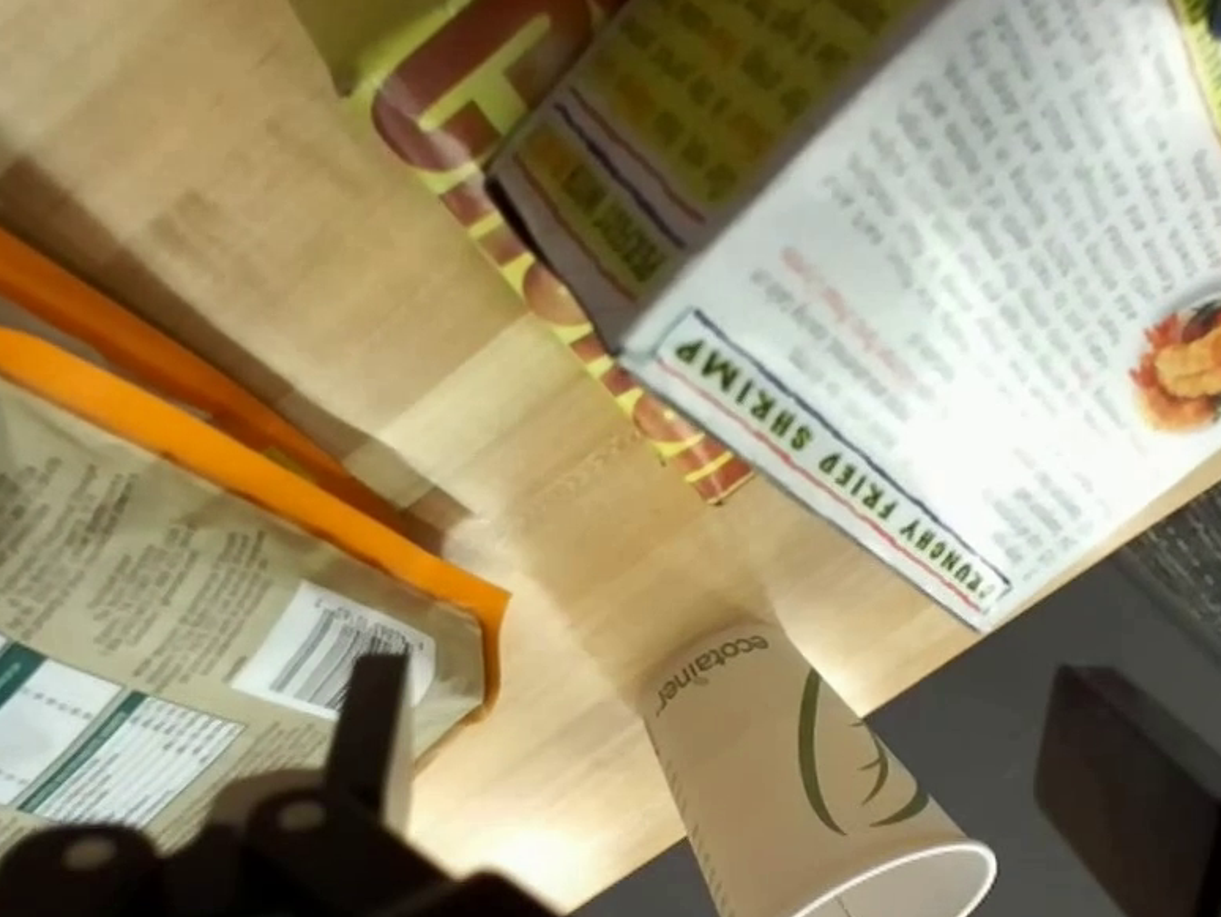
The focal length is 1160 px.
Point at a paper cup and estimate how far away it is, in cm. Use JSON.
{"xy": [849, 873], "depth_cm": 33.7}
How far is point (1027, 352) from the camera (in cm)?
19.4
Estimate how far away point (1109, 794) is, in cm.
14.3
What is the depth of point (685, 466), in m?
0.267
